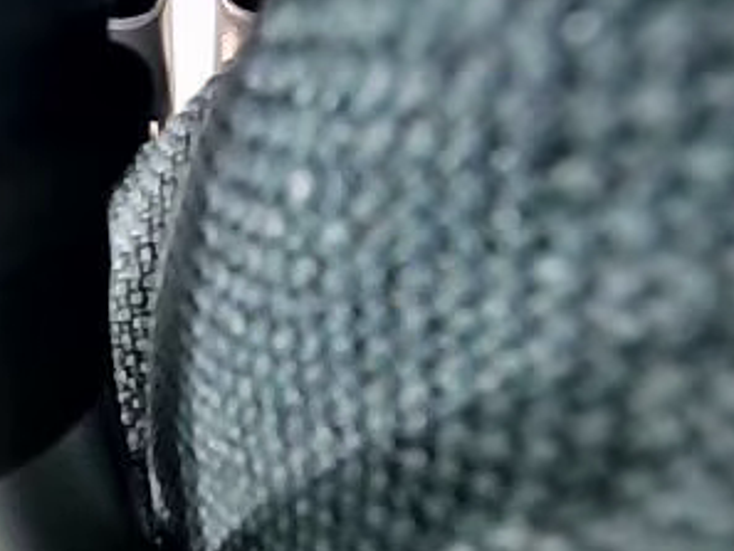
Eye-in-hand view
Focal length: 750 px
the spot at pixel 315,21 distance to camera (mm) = 62
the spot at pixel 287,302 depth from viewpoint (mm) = 68
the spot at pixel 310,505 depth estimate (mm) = 70
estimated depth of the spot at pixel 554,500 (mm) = 60
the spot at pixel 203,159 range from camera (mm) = 73
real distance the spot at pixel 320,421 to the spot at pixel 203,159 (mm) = 27
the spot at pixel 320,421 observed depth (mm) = 68
